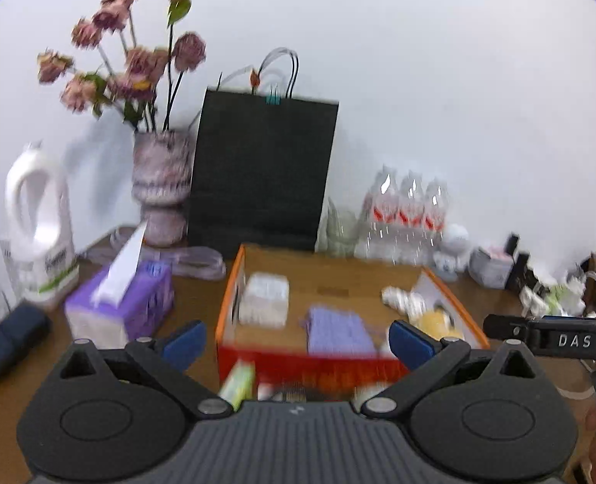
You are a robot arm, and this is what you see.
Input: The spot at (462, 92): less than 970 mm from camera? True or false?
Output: True.
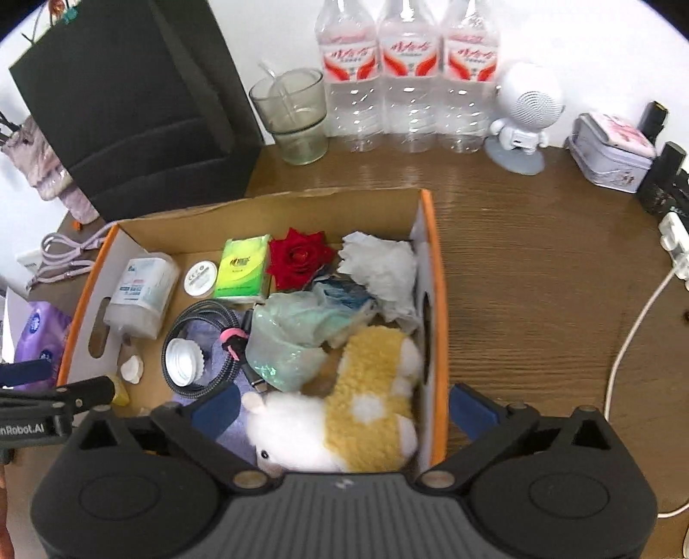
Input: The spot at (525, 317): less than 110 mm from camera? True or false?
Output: False.
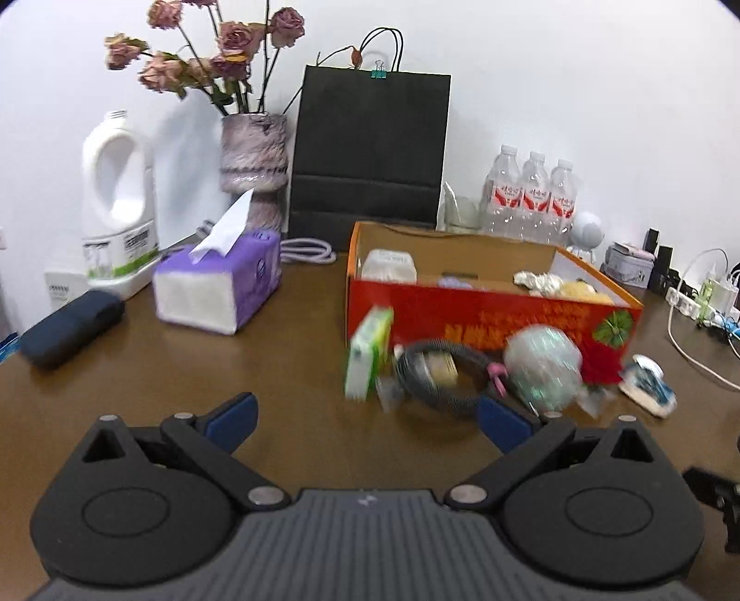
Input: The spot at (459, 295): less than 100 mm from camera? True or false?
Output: False.
